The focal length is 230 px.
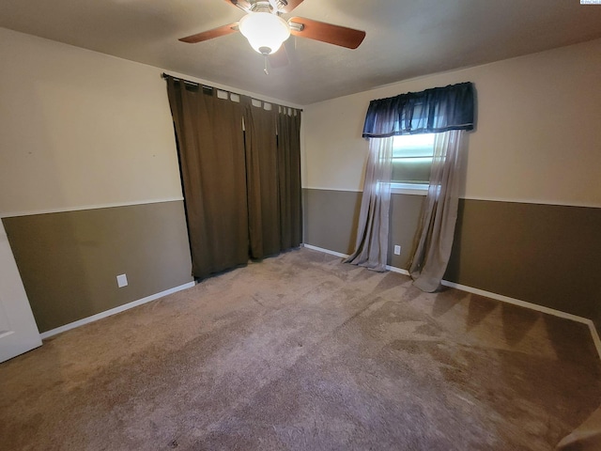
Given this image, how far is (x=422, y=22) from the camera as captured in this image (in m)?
1.53

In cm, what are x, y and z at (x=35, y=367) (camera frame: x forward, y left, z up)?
(160, 183, -98)

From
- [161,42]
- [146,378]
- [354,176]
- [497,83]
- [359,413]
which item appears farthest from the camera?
[354,176]

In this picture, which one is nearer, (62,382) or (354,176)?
(62,382)

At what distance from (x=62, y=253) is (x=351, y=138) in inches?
130

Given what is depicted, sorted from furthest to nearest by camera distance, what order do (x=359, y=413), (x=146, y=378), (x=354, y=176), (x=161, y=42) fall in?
(x=354, y=176), (x=161, y=42), (x=146, y=378), (x=359, y=413)

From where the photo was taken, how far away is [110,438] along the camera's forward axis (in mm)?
1173

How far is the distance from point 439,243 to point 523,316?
91cm

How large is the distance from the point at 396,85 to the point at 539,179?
5.61ft

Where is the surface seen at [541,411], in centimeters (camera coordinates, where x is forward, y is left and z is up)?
(127, -132, -102)

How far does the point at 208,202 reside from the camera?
2.74 metres

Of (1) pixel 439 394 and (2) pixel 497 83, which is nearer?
(1) pixel 439 394

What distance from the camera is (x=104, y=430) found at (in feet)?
3.97

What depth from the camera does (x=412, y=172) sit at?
9.21 ft

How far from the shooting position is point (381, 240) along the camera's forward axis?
9.94 ft

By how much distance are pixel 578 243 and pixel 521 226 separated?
376 millimetres

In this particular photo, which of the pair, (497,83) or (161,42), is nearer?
(161,42)

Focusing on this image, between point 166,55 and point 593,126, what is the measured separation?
353 centimetres

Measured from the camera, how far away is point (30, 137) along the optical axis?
1729 millimetres

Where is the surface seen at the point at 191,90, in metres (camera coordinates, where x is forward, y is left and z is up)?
(2.48, 1.17, 1.44)

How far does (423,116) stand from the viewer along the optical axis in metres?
2.50

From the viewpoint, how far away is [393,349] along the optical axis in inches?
68.3

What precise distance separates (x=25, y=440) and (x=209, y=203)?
2.10m
